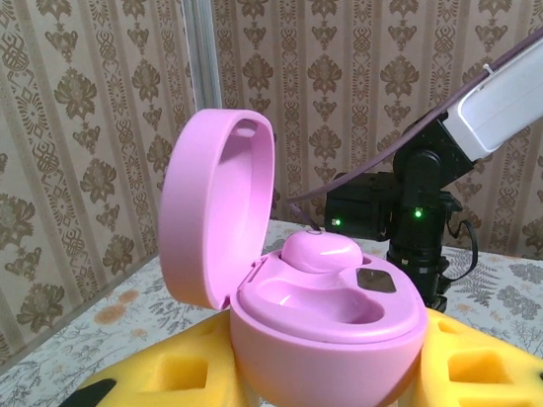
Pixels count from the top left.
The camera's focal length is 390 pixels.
<question>A bar sliding in from the right side of the image would reach which one last, the earbud @ (312, 251) or the lid?</question>
<answer>The lid</answer>
<question>If the lid is nudged a bit to the right in the camera view, does the horizontal gap between it and the earbud @ (312, 251) shrink?</question>
<answer>Yes</answer>
<question>In pixel coordinates with the origin at the top-left and y increasing downward, which has the smaller y value: the earbud @ (312, 251) or the lid?</question>
<answer>The lid</answer>
<question>With y pointing up, when moving the mouse from the earbud @ (312, 251) to the lid, is the vertical offset negative or positive?</question>
<answer>Positive</answer>
